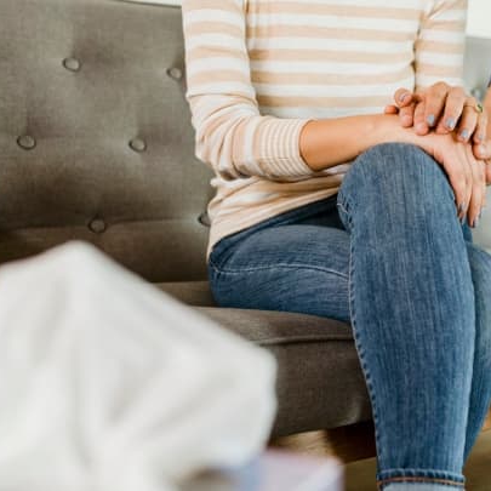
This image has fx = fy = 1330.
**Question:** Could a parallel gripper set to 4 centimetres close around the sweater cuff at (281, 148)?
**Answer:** nope

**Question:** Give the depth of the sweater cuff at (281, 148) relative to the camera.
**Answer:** 193 centimetres

